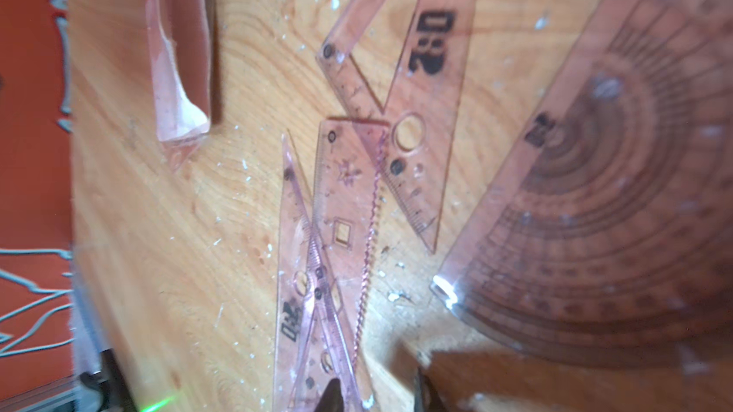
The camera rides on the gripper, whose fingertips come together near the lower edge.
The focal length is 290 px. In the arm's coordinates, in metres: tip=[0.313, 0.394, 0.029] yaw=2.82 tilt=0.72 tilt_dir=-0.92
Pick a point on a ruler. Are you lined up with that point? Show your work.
Ruler: at (351, 189)
Where the gripper would land if lowered straight down: (397, 378)
Gap right in the picture ≈ -0.020 m
Gap up in the picture ≈ 0.062 m
Picture right, in the arm's axes = (cos(yaw), sin(yaw)) = (cos(2.82), sin(2.82)) = (-0.949, 0.316)
Picture up, in the arm's axes = (-sin(yaw), cos(yaw)) = (-0.316, -0.949)
Move = gap right × picture right + gap up × picture up = -0.020 × (-0.949, 0.316) + 0.062 × (-0.316, -0.949) = (-0.001, -0.065) m
Target = tip + move = (0.313, 0.394) + (-0.001, -0.065) = (0.312, 0.329) m
Length of the move = √((-0.001)² + (-0.065)²) = 0.065 m
Lined up (within 0.02 m)? 0.065 ≥ 0.02, so no
